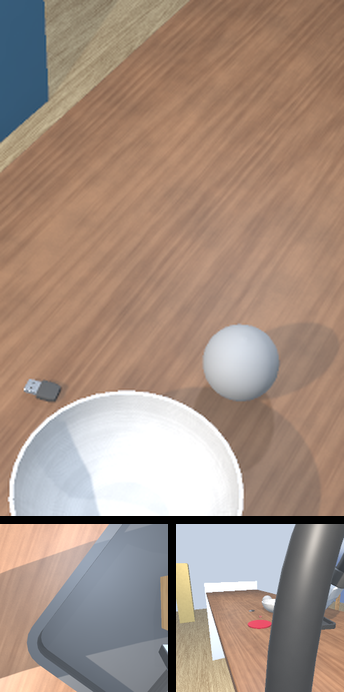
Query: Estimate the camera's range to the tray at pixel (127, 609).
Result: Depth: 13.2 centimeters.
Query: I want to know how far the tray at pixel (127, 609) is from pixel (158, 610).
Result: My estimate is 2.7 centimeters.
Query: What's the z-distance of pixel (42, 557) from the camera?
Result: Its depth is about 12.6 centimeters.
